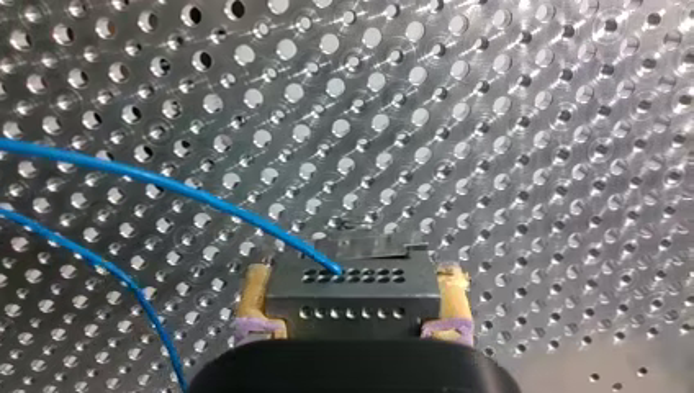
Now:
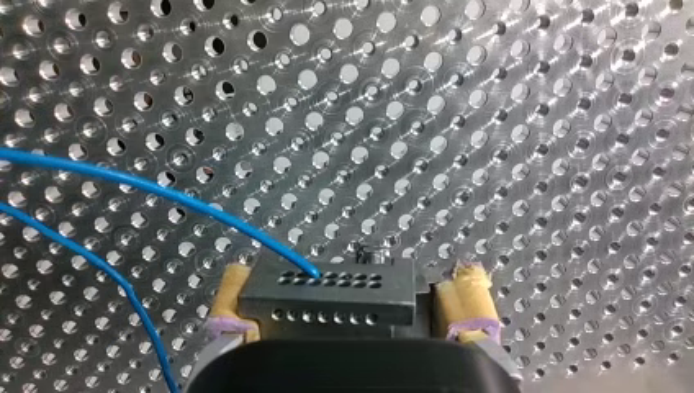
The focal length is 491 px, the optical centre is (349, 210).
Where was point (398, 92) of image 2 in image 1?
[379, 62]
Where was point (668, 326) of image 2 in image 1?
[648, 300]
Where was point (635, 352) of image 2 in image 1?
[616, 327]
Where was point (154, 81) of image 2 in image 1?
[130, 51]
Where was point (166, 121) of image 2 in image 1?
[142, 93]
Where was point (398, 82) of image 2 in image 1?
[379, 53]
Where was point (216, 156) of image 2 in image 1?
[195, 129]
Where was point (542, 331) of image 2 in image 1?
[523, 306]
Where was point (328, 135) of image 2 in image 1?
[308, 107]
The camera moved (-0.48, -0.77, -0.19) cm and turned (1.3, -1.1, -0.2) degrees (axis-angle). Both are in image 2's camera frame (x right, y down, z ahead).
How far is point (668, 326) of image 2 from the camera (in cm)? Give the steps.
Same point in image 1: (648, 300)
Lens distortion: small
Without the rotation = (648, 300) rotated by (-1.3, 1.1, 0.2) degrees = (662, 314)
Shift in y = 314 − 326 = -12 px
Pixels from centre = 314 − 210 = 104 px
Depth = (focal length × move down − pixels from centre × move ahead) / shift = (491 × (-0.77) − 104 × (-0.19)) / (-12) = (-378.07 − (-19.76)) / (-12) = -358.31 / (-12) = 29.9 cm
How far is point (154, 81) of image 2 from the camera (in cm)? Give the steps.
Same point in image 1: (130, 51)
Lens distortion: small
Without the rotation = (130, 51) rotated by (-1.3, 1.1, 0.2) degrees = (143, 64)
Shift in y = 64 − 81 = -17 px
Pixels from centre = 64 − 210 = -146 px
Depth = (focal length × move down − pixels from centre × move ahead) / shift = (491 × (-0.77) − (-146) × (-0.19)) / (-17) = (-378.07 − 27.74) / (-17) = -405.81 / (-17) = 23.9 cm
